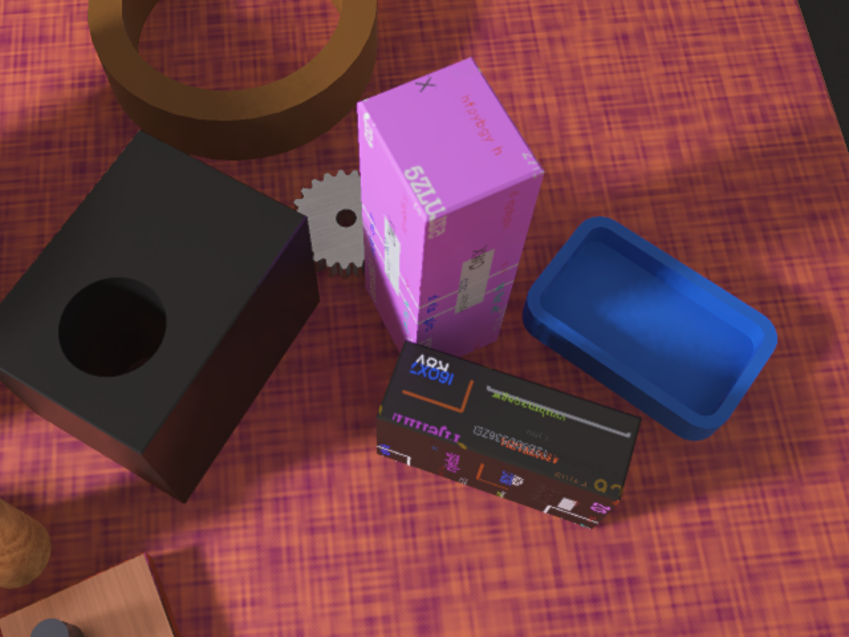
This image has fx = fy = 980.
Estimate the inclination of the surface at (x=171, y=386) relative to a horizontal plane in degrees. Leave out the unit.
0
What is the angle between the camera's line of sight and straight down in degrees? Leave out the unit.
23
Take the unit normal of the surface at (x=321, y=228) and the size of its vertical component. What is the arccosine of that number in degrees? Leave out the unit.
0
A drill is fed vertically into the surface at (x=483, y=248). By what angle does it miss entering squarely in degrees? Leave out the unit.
90
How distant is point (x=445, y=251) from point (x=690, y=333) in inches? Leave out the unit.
5
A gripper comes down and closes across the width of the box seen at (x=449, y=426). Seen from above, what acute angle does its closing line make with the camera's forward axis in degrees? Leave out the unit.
19
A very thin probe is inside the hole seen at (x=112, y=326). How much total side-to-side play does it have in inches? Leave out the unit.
1
